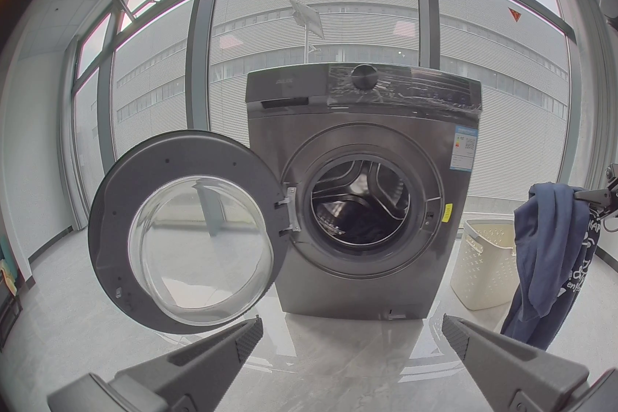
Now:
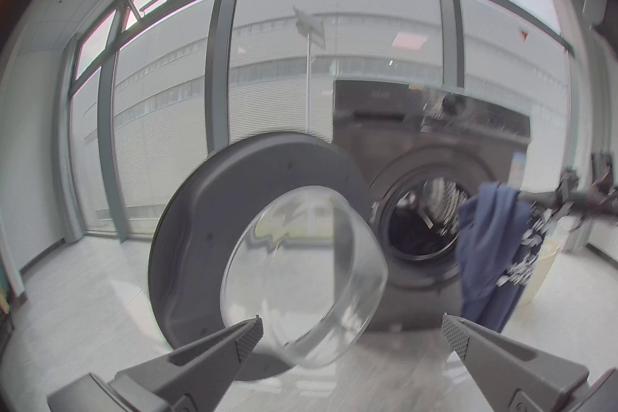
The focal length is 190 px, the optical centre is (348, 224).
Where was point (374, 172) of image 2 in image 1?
[288, 156]
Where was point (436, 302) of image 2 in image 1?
[382, 291]
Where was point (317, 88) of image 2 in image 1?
hidden
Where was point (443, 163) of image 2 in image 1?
[361, 142]
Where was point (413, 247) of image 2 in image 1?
[358, 233]
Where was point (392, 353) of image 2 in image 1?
[333, 339]
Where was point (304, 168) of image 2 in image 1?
[184, 160]
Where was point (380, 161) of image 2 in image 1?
[293, 145]
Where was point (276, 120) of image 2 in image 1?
hidden
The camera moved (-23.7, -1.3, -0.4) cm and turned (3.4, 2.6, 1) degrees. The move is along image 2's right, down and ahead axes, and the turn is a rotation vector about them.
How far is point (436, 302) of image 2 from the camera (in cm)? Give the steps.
Match in image 1: (382, 291)
Lens distortion: too large to triangulate
Depth: about 62.4 cm
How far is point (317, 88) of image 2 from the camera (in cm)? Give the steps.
Match in image 1: hidden, so can't triangulate
Depth: about 99.6 cm
